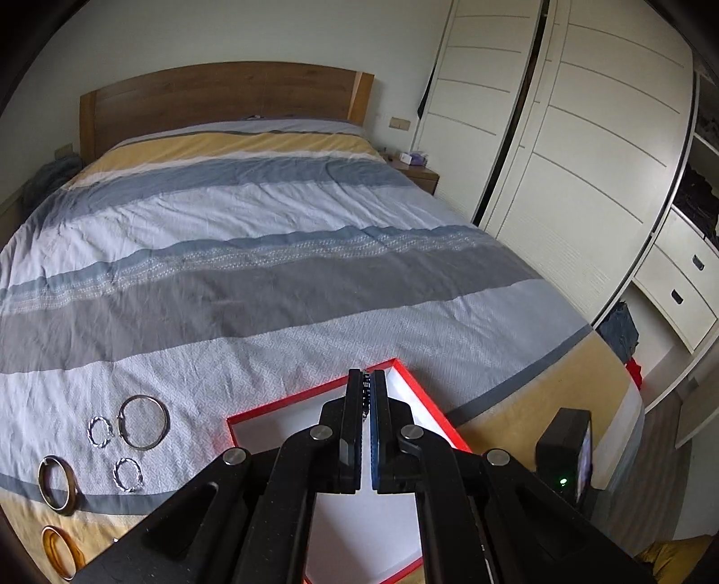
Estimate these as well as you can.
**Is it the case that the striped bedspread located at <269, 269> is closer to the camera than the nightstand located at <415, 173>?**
yes

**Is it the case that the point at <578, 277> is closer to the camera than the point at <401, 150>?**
yes

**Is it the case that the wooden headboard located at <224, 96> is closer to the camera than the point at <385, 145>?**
yes

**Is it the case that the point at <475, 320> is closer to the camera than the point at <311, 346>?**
no

